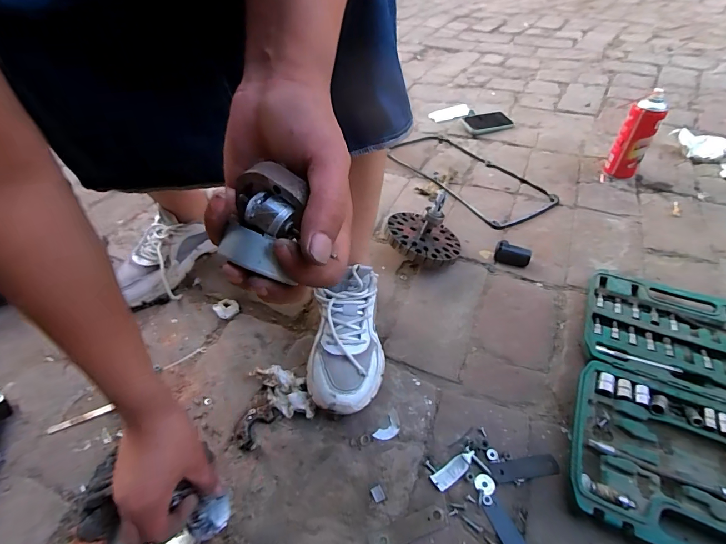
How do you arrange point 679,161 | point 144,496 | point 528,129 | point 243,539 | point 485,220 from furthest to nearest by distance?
point 528,129 > point 679,161 > point 485,220 > point 243,539 > point 144,496

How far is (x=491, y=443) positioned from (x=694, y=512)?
0.197m

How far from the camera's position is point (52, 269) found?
0.282m

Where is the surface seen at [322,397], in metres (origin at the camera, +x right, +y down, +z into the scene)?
(-0.049, 0.154, 0.462)

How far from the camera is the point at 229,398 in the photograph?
20.58 inches

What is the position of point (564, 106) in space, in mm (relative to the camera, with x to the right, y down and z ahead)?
(623, -510, 1170)

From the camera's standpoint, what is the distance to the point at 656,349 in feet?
1.689

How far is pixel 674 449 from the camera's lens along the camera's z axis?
435 millimetres

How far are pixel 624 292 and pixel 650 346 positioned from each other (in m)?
0.104

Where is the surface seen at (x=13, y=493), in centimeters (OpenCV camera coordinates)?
(-41.5, 26.3, 45.0)

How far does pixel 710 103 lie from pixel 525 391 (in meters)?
1.198

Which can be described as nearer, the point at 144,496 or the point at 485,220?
the point at 144,496

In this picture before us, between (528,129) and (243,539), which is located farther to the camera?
(528,129)

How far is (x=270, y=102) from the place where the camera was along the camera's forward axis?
0.211 m

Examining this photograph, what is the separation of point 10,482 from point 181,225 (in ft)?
1.318

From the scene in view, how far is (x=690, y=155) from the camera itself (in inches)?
35.81

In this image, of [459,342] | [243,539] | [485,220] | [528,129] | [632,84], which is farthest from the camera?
[632,84]

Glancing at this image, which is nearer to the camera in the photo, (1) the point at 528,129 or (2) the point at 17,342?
(2) the point at 17,342

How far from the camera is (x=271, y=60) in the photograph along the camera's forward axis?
21.8 cm

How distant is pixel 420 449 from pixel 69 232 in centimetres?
42.3

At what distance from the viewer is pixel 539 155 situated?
38.00 inches

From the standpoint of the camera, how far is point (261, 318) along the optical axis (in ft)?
2.032

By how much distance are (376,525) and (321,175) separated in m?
0.391
